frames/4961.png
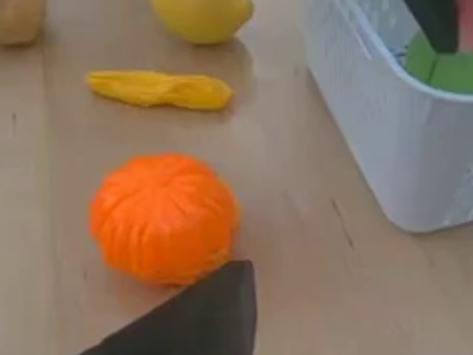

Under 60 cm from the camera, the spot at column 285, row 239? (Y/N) Y
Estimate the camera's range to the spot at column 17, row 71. roughly 33.9 cm
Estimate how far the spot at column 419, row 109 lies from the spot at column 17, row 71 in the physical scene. roughly 21.4 cm
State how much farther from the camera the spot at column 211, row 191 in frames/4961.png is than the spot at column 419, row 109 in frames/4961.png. roughly 4.1 cm
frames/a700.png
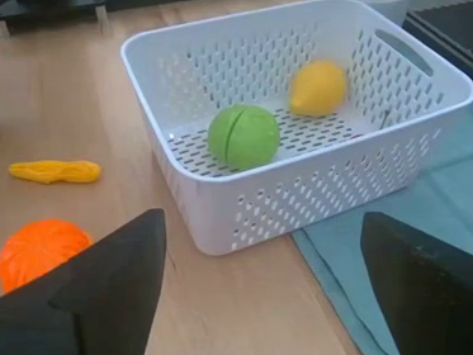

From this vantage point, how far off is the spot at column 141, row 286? roughly 8.5 cm
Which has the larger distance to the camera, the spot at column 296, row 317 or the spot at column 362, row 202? the spot at column 362, row 202
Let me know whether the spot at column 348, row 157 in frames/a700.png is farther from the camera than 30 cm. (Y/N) N
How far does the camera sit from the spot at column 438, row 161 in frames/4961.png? roughly 21.9 cm
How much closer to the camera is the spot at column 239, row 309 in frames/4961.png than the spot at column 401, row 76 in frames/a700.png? 21.0 cm
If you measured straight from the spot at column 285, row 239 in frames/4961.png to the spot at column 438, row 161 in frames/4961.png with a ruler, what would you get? roughly 7.5 cm
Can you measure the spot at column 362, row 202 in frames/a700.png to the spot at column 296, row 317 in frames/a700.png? roughly 9.3 cm
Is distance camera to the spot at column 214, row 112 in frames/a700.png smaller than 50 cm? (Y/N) Y
